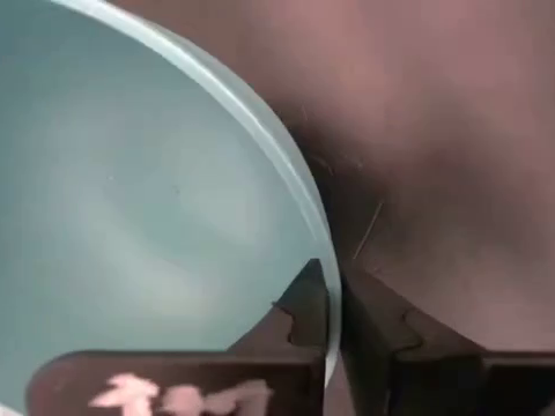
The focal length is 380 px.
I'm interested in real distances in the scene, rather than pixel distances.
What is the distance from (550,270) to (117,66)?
18.0cm

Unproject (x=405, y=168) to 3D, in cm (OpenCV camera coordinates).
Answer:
(5.6, -1.8, 16.2)

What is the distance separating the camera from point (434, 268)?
0.163m

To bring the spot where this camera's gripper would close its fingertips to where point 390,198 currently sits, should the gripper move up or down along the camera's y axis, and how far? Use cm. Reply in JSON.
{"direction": "up", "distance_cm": 2.3}

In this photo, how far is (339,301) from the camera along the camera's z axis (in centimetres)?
8.8

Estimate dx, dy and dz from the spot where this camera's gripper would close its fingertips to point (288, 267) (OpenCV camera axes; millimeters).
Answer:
(-11, 2, 20)

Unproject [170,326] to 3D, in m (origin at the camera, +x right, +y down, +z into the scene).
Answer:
(-0.042, 0.047, 0.149)

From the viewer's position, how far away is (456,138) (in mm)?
153

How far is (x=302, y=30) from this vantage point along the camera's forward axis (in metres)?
0.169

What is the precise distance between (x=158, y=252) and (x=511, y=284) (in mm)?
149

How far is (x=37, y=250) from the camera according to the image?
0.147 metres

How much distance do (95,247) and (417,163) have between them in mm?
140

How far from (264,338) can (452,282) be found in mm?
129

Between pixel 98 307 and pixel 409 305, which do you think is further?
pixel 98 307

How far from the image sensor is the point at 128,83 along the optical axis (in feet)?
0.401

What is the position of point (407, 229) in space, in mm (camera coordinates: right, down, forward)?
(59, 10, 165)

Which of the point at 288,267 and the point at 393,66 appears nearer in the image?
the point at 288,267

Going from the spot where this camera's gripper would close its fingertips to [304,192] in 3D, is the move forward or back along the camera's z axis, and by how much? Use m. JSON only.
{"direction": "back", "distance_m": 0.027}

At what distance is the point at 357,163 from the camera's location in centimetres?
16.9

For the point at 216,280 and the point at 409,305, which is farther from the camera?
the point at 216,280

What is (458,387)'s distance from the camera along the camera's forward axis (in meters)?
0.039

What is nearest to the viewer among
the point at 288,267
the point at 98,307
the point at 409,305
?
the point at 409,305

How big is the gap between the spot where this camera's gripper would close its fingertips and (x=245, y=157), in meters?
0.048

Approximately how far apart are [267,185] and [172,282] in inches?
2.37

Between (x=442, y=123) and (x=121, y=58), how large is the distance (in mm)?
124

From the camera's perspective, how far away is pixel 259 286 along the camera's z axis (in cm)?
13.8

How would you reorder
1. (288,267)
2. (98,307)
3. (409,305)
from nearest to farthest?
(409,305) → (288,267) → (98,307)
